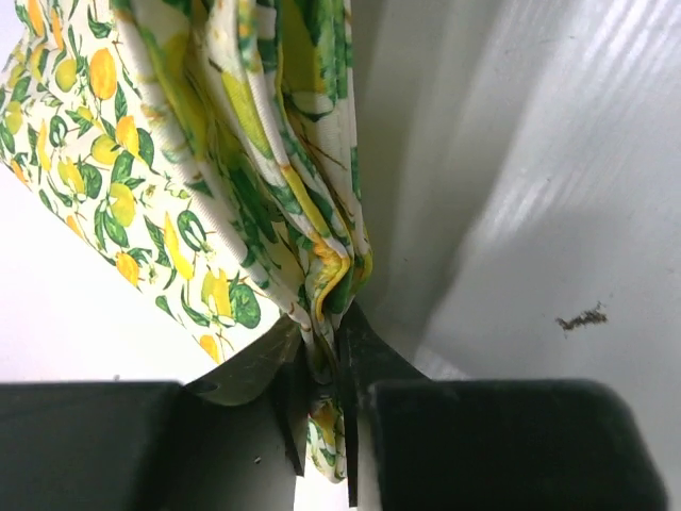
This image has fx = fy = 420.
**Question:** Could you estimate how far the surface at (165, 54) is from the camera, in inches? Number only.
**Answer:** 3.5

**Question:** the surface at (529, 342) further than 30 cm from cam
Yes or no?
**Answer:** no

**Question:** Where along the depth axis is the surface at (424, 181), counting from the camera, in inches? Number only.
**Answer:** 5.4

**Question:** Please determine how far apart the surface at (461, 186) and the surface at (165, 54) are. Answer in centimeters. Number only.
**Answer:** 8.7

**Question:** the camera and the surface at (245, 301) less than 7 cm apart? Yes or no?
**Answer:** no

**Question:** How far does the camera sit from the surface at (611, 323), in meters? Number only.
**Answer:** 0.110

